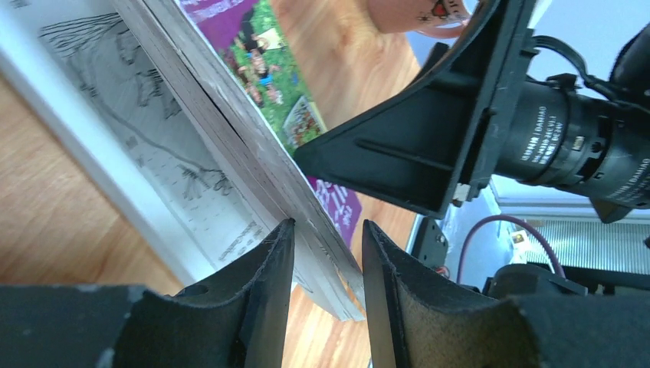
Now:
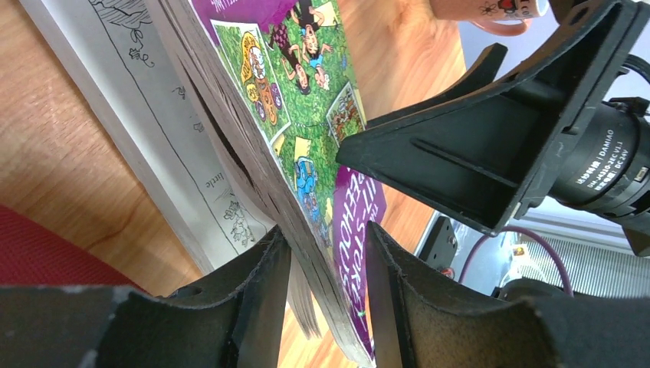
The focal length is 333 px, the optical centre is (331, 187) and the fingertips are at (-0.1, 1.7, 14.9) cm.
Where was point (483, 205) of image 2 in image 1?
[427, 191]
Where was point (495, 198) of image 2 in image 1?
[437, 184]
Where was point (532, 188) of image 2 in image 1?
[477, 171]
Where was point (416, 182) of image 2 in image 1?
[366, 179]
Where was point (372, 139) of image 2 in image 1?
[320, 146]
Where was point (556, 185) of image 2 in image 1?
[503, 164]
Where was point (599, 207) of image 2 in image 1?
[549, 179]
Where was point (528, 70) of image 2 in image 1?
[442, 63]
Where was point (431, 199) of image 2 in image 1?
[380, 193]
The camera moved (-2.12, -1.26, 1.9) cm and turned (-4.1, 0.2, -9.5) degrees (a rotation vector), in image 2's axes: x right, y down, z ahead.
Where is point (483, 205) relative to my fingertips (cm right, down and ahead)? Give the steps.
Same point in image 1: (427, 191)
Lens distortion: small
With the camera's turn undone = (427, 191) rotated by (4.1, -0.2, 9.5) degrees = (426, 183)
Shift in x = 426 - 483 = -57 px
Pixels from centre = 426 - 331 = 95 px
Depth = (focal length * move right - pixels from centre * move ahead) / shift = (333 * (-2.12) - 95 * 1.9) / (-57) = (-705.96 - 180.5) / (-57) = -886.46 / (-57) = 15.6 cm
Right of the camera = (x - centre x) * depth / focal length = (483 - 331) * 15.6 / 333 = 7.1 cm
Down from the camera = (y - centre y) * depth / focal length = (205 - 187) * 15.6 / 333 = 0.8 cm
From the fingertips = (right, down, depth) - fingertips = (7.1, 0.8, 15.6) - (-0.1, 1.7, 14.9) = (7.2, -0.9, 0.7) cm
Would closing now pinch that exact spot? no
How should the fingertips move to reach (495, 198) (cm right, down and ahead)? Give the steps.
Same point in image 1: (437, 184)
Lens distortion: small
With the camera's turn undone = (437, 184) rotated by (4.1, -0.2, 9.5) degrees = (437, 178)
Shift in x = 437 - 495 = -58 px
Pixels from centre = 437 - 331 = 106 px
Depth = (focal length * move right - pixels from centre * move ahead) / shift = (333 * (-2.12) - 106 * 1.9) / (-58) = (-705.96 - 201.4) / (-58) = -907.36 / (-58) = 15.6 cm
Right of the camera = (x - centre x) * depth / focal length = (495 - 331) * 15.6 / 333 = 7.7 cm
Down from the camera = (y - centre y) * depth / focal length = (198 - 187) * 15.6 / 333 = 0.5 cm
From the fingertips = (right, down, depth) - fingertips = (7.7, 0.5, 15.6) - (-0.1, 1.7, 14.9) = (7.8, -1.2, 0.7) cm
Would closing now pinch that exact spot? no
